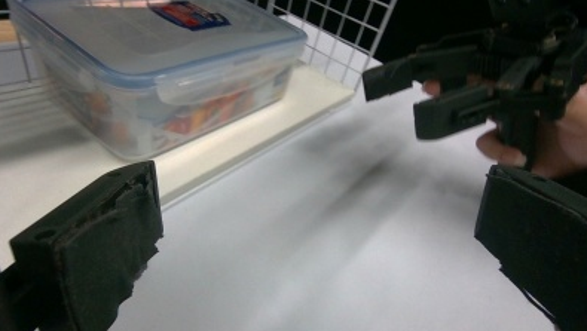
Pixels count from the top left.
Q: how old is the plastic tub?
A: Can't tell its age from the photo.
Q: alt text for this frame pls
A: Gripper view of a tabletop scene
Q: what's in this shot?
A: A clear plastic container with a lid sits by a white wire rack, with black gripper jaws at the left and right edges and a hand with another black gripper at upper right.
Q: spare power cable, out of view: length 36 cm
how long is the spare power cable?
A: 36 cm
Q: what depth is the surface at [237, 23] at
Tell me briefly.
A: Along the camera's viewing axis, the surface at [237, 23] is 0.265 m out.
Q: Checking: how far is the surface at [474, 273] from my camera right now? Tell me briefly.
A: Looking through the camera, the surface at [474, 273] is about 0.245 m away.
